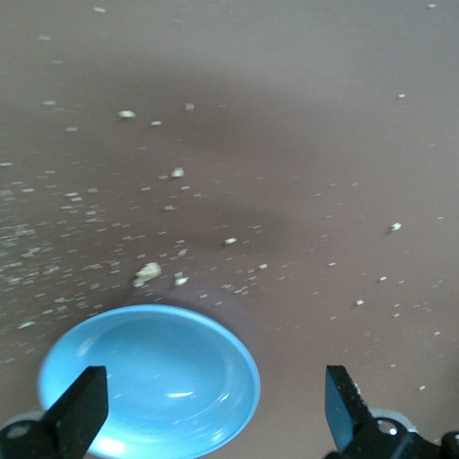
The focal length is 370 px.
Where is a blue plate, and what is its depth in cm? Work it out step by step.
Position in the image: (184, 378)
Opposite edges: (38, 382), (259, 382)
Span in pixels = 259 - 38 = 221 px
Actual span ≈ 19.6 cm
Depth = focal length · actual span / span in pixels = 370 · 19.6 / 221 = 32.8 cm
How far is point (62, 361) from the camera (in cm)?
32.8
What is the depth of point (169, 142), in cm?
27.0
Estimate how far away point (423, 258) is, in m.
0.328
